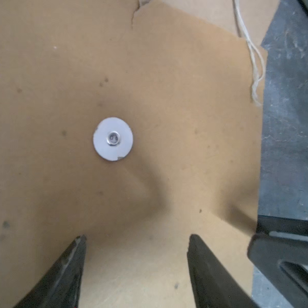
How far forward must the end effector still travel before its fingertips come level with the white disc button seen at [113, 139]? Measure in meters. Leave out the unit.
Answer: 0.030
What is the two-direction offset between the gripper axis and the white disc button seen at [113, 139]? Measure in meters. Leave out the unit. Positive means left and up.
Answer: [0.013, 0.048]
